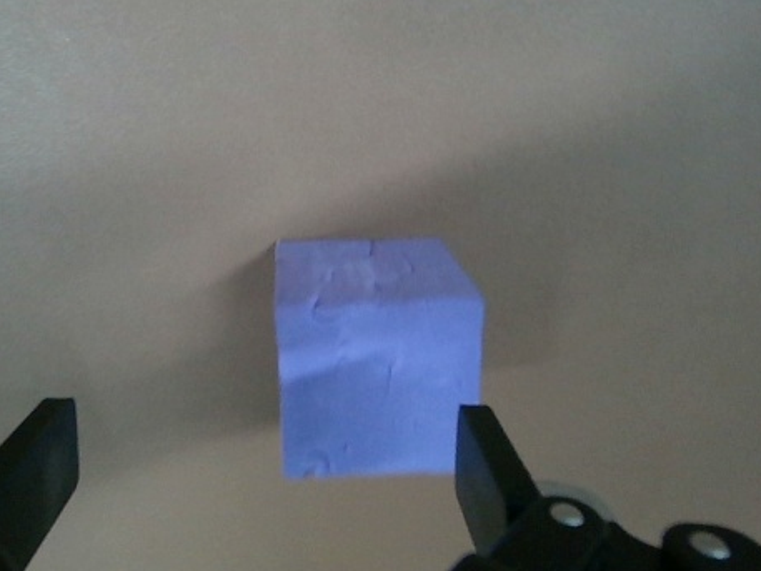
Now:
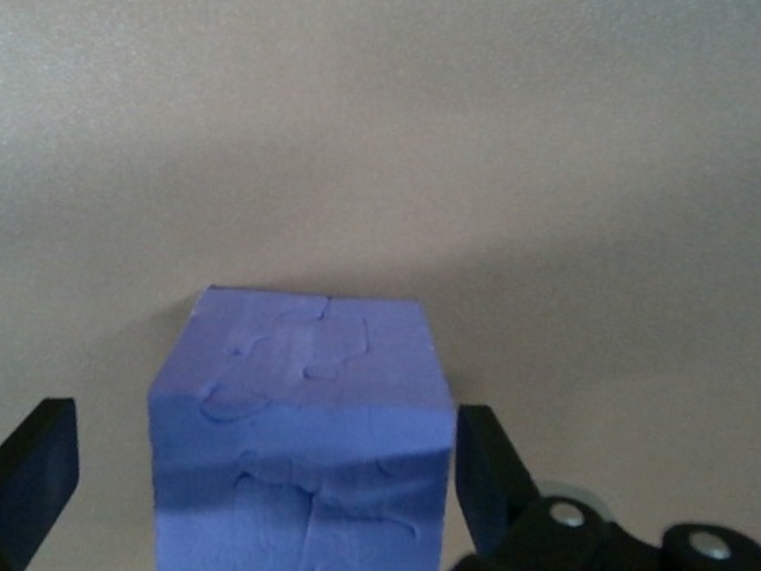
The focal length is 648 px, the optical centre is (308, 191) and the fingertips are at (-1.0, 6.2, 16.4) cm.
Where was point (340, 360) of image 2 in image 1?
[396, 276]
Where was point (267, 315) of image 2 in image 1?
[332, 254]
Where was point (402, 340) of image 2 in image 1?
[434, 261]
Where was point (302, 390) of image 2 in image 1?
[378, 296]
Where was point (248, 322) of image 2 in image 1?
[321, 259]
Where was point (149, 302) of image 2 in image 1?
[232, 256]
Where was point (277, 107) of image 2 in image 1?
[306, 72]
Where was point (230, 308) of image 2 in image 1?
[304, 252]
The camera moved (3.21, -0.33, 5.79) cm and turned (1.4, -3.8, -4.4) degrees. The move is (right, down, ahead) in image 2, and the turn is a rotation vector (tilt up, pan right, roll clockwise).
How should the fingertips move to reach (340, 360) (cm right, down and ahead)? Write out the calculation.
Same point in image 1: (396, 276)
Lens distortion: small
Corrected for the turn = (396, 276) rotated by (-1.4, 3.8, 4.4) degrees = (433, 301)
Shift in x = 433 - 340 = 93 px
Pixels from centre = 433 - 308 = 125 px
Depth = (focal length · move right - pixels from centre · move ahead) / shift = (648 · 3.21 - 125 · 5.79) / 93 = (2080.08 - 723.75) / 93 = 1356.33 / 93 = 14.6 cm
Right of the camera = (x - centre x) · depth / focal length = (340 - 308) · 14.6 / 648 = 0.7 cm
Down from the camera = (y - centre y) · depth / focal length = (360 - 191) · 14.6 / 648 = 3.8 cm
From the fingertips = (right, down, depth) - fingertips = (0.7, 3.8, 14.6) - (-1.0, 6.2, 16.4) = (1.7, -2.4, -1.8) cm
Between the fingers? no
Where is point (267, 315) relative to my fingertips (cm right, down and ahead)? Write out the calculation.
Same point in image 1: (332, 254)
Lens distortion: small
Corrected for the turn = (332, 254) rotated by (-1.4, 3.8, 4.4) degrees = (370, 274)
Shift in x = 370 - 267 = 103 px
Pixels from centre = 370 - 308 = 62 px
Depth = (focal length · move right - pixels from centre · move ahead) / shift = (648 · 3.21 - 62 · 5.79) / 103 = (2080.08 - 358.98) / 103 = 1721.1 / 103 = 16.7 cm
Right of the camera = (x - centre x) · depth / focal length = (267 - 308) · 16.7 / 648 = -1.1 cm
Down from the camera = (y - centre y) · depth / focal length = (315 - 191) · 16.7 / 648 = 3.2 cm
From the fingertips = (right, down, depth) - fingertips = (-1.1, 3.2, 16.7) - (-1.0, 6.2, 16.4) = (-0.1, -3.0, 0.3) cm
Between the fingers? no
